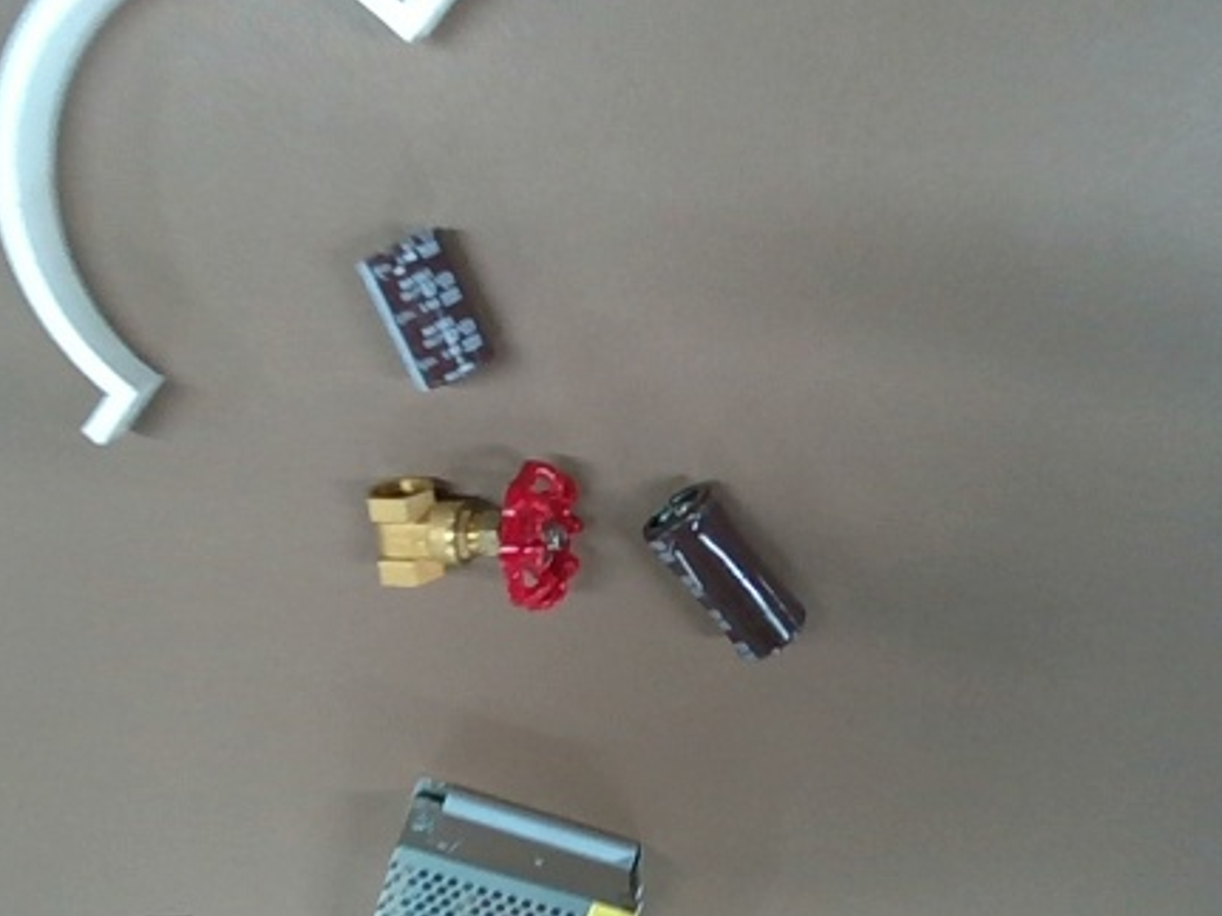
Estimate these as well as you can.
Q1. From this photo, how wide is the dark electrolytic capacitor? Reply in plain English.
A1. I'd put it at 28 millimetres.

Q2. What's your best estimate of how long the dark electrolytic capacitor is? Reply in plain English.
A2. It measures roughly 66 millimetres.

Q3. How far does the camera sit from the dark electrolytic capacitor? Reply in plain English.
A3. 381 millimetres, roughly.

